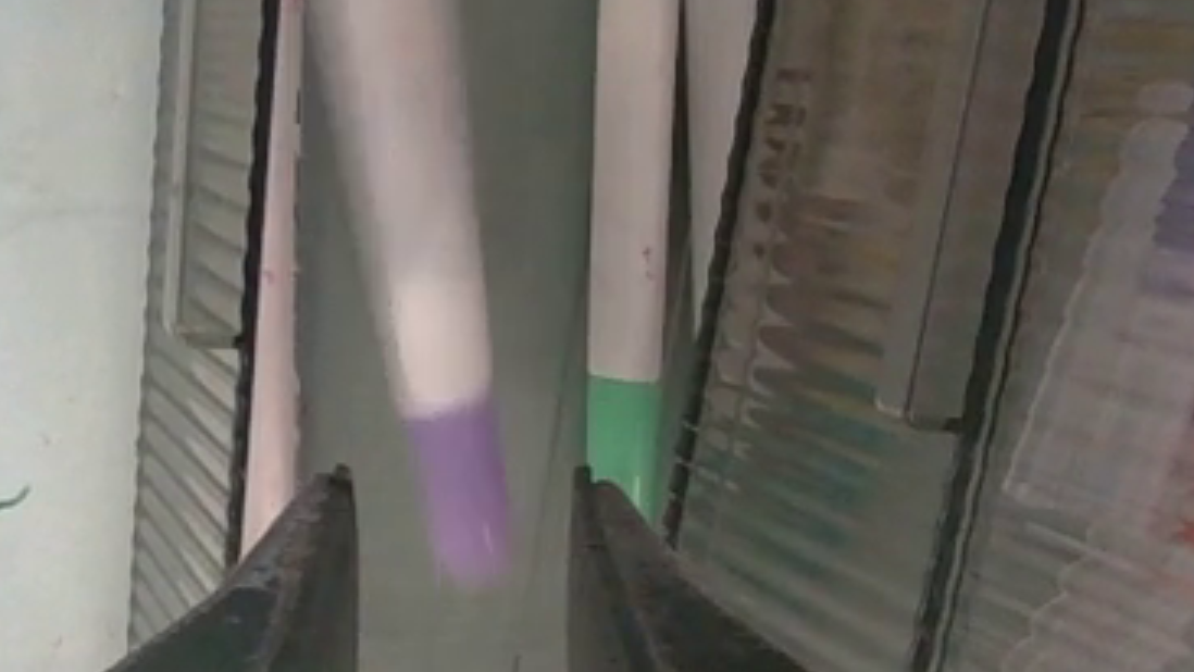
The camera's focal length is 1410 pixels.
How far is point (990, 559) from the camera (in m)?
0.145
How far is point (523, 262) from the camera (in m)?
0.237
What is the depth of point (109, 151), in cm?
20.9
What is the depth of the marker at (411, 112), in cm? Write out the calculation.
Actual size ~ 2.0 cm
Edge pixels: (336, 120), (460, 108)
Size in the image = sqrt((460 - 336)**2 + (120 - 108)**2) = 125 px
Depth = focal length * actual size / size in the image = 1410 * 2.0 / 125 = 22.6 cm
